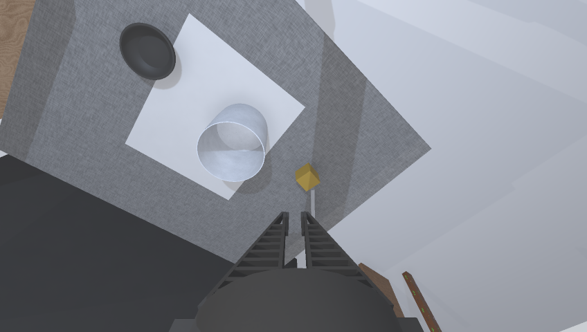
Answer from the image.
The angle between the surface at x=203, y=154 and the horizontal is 90 degrees.
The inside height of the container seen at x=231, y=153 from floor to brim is 13.6 cm.
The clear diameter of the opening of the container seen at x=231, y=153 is 12.7 cm.
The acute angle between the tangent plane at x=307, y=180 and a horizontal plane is 0 degrees.
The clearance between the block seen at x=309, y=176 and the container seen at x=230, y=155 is 11.8 cm.
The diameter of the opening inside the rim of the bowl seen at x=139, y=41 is 9.4 cm.
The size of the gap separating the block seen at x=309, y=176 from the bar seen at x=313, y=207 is 2.2 cm.
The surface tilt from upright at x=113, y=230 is 0 degrees.
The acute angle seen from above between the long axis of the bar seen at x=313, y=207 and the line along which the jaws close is 87 degrees.
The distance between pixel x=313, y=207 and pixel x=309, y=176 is 12.8 cm.
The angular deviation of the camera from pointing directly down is 30 degrees.
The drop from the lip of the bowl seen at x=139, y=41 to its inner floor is 2.6 cm.
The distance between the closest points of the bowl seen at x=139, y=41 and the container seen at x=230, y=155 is 12.0 cm.
